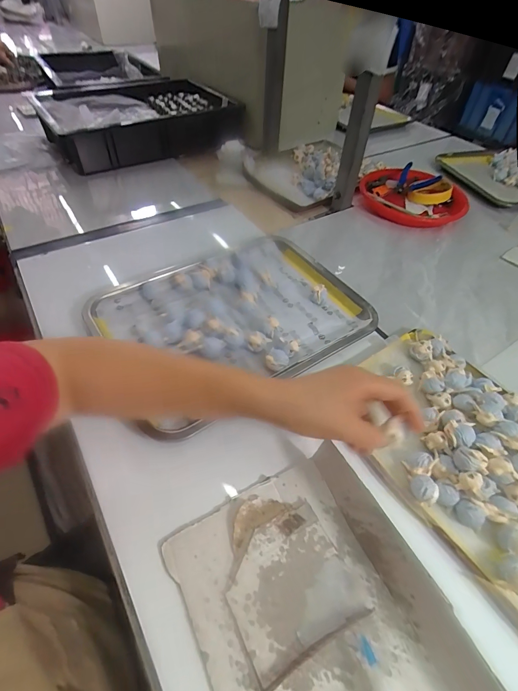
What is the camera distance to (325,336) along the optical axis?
0.48 meters

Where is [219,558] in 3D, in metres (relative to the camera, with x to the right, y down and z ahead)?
(-0.035, 0.186, 0.296)

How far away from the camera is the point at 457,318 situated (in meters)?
0.53

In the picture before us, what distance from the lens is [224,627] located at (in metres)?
0.27

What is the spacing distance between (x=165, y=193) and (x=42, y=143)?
0.31m

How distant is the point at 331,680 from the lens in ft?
0.83

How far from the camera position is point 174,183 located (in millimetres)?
913

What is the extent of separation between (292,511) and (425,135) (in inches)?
50.49

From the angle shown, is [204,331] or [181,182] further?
[181,182]

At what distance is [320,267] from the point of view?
22.14 inches

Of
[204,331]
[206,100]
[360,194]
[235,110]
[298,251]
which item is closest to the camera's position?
[204,331]

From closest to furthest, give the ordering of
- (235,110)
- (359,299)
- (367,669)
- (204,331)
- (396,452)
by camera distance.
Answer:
(367,669)
(396,452)
(204,331)
(359,299)
(235,110)

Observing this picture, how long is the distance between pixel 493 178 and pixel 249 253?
73.2cm

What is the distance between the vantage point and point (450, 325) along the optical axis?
1.709 ft

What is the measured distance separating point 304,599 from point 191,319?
0.32m

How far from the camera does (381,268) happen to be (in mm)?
587

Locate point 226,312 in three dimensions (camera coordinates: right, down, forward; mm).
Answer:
(-47, -48, 488)

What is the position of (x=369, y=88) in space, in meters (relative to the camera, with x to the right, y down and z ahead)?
(0.188, -0.436, 0.575)

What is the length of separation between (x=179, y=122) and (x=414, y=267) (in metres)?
0.64

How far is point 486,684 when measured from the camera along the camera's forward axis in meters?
0.23

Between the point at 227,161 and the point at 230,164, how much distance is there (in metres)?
0.03

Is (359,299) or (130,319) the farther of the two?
(359,299)

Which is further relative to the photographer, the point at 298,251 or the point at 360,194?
the point at 360,194
